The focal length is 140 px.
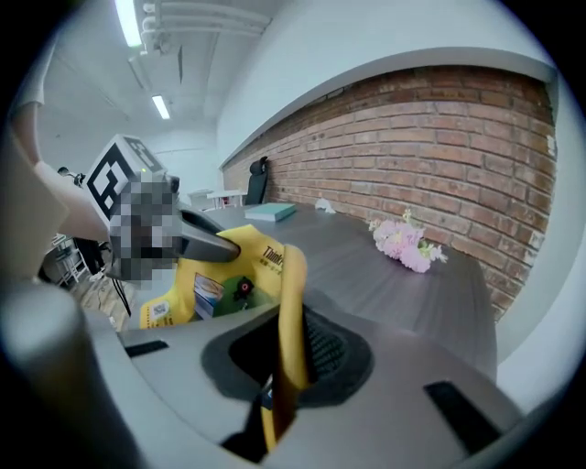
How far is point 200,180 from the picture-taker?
143.86 inches

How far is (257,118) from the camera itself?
1039 mm

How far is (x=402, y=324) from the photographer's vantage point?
0.468ft

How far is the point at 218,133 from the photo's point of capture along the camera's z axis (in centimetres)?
310.5

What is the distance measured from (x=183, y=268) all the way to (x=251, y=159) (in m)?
1.945

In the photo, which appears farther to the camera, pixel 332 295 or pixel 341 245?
pixel 341 245

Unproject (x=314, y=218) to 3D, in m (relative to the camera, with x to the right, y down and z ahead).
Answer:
(0.092, -0.074, 0.636)

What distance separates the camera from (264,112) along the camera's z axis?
3.063 ft

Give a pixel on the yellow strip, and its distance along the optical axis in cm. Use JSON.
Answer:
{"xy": [290, 303], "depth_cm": 8.9}

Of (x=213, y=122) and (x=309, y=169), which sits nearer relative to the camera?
(x=309, y=169)

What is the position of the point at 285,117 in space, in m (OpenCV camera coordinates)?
(-0.076, -0.909, 0.883)

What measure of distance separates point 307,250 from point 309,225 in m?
0.202

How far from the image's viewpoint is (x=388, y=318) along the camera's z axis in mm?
157

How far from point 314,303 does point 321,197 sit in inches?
28.97

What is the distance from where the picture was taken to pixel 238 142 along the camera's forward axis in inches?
63.60

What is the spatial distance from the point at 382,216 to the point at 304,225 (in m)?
0.356

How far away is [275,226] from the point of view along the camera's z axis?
1.692 ft

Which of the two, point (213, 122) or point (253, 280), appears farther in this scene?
point (213, 122)
